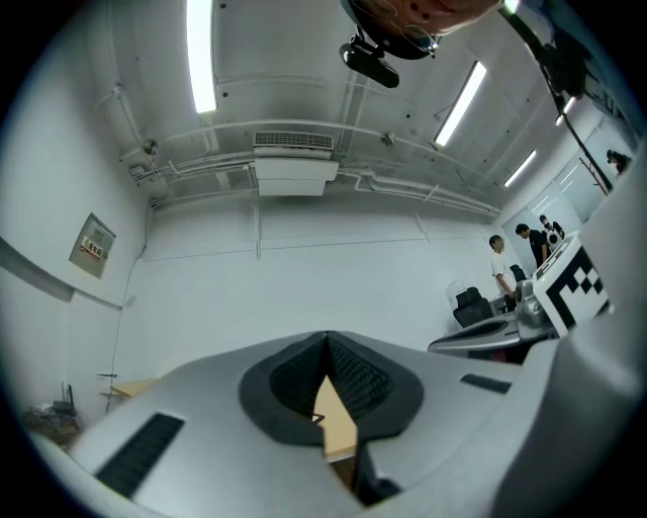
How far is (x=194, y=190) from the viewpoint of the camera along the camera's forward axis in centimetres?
153.1

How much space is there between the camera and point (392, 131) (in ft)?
5.40

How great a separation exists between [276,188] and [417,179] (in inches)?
89.55

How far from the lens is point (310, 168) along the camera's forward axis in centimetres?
144.9

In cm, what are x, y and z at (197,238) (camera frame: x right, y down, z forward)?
(-141.4, -23.6, 140.8)

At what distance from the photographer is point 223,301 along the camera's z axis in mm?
1205

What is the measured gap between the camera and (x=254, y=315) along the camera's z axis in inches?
48.06

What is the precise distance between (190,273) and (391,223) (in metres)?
2.56

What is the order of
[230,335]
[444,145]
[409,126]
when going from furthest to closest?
[409,126], [444,145], [230,335]

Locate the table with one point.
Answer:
(339, 434)

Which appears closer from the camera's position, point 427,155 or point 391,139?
point 391,139

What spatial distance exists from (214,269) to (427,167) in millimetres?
3716

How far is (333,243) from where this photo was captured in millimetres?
1715

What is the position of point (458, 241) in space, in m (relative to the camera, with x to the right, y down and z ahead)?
(2.528, -0.342, 2.328)

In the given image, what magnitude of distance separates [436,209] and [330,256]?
101.91 inches

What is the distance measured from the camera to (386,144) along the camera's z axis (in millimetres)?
1262

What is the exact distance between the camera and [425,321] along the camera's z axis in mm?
1495
